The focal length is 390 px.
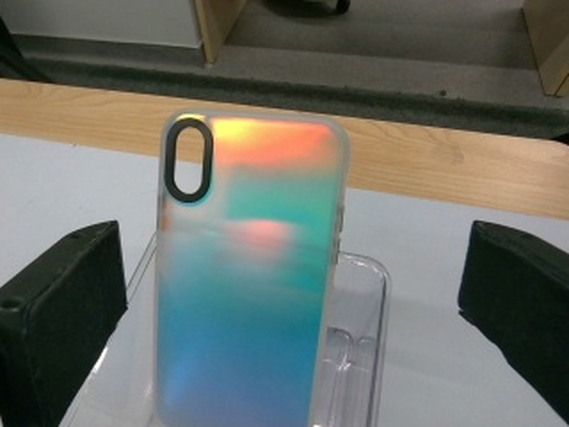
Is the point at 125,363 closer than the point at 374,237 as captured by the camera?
Yes

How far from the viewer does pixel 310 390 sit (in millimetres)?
159

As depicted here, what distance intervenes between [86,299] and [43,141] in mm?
292

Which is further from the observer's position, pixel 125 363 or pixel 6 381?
pixel 125 363

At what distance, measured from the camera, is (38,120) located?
356 mm

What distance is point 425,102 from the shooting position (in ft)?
4.24

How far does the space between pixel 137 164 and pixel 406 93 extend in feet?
3.98

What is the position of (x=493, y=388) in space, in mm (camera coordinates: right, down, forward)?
(102, 86, 195)

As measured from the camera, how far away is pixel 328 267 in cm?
14.9

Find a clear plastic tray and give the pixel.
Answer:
[365,347]

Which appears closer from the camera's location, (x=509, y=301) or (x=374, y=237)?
(x=509, y=301)

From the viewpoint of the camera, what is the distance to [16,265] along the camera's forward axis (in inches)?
9.37

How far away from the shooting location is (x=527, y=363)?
0.08 meters

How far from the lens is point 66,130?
1.134 feet

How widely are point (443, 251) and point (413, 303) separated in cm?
4.1

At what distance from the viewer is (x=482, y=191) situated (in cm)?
29.6

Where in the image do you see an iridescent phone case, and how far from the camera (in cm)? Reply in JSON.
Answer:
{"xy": [246, 267], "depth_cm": 15.1}

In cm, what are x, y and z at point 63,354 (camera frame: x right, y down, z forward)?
(-4.0, 2.6, 6.7)

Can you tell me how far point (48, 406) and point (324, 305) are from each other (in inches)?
4.14
